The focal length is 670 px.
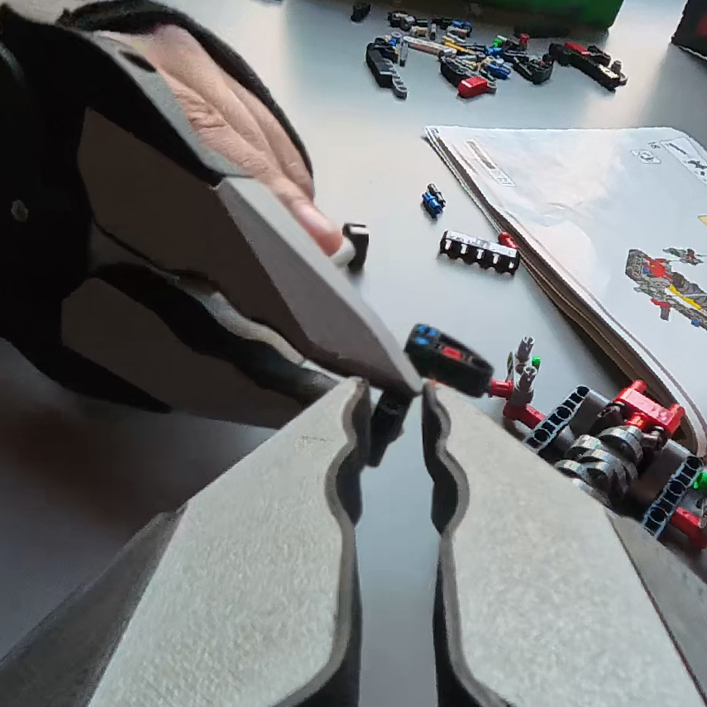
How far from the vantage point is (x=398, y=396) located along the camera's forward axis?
0.510 feet

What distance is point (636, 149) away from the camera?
1.470 feet

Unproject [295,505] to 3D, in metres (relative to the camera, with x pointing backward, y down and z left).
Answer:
(-0.095, 0.023, 0.008)

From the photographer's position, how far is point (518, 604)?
0.08m

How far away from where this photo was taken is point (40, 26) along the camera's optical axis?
0.17 metres

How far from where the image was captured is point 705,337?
0.951 feet

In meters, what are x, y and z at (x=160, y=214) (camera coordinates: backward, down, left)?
(-0.168, -0.030, 0.045)

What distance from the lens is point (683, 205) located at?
399 millimetres

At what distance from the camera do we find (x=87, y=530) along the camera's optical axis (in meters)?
0.20

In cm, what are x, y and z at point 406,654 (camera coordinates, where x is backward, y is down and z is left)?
(-17.8, 8.7, -1.6)

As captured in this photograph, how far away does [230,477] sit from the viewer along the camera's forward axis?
103 millimetres

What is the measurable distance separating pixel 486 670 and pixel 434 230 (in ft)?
0.97

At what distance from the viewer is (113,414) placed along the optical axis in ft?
0.76
